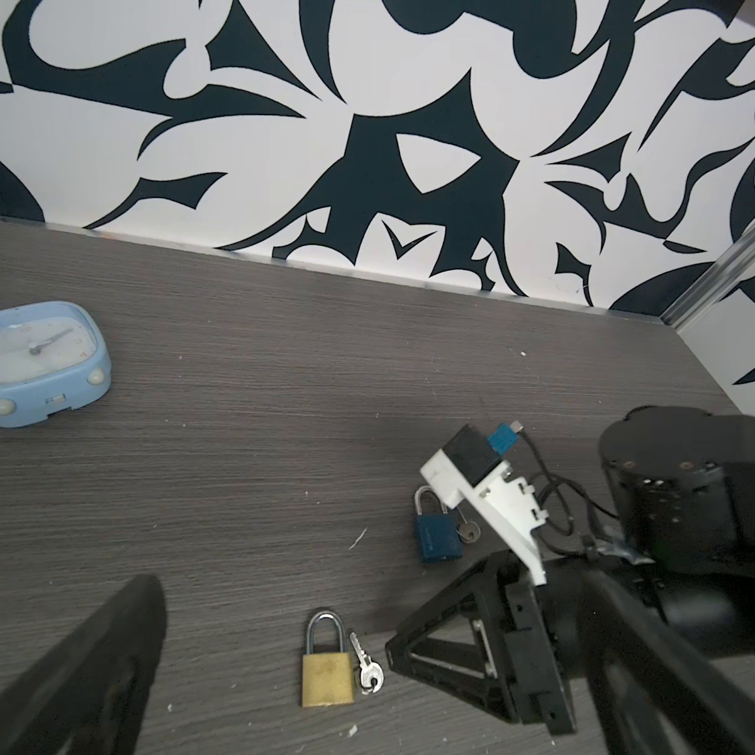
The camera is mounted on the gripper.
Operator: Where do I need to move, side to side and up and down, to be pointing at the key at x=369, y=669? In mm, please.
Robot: Right 4 mm, down 228 mm
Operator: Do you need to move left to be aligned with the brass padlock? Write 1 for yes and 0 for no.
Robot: 1
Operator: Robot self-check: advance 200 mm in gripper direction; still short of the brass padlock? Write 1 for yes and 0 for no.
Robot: 0
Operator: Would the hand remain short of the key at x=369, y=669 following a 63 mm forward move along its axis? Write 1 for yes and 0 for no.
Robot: 1
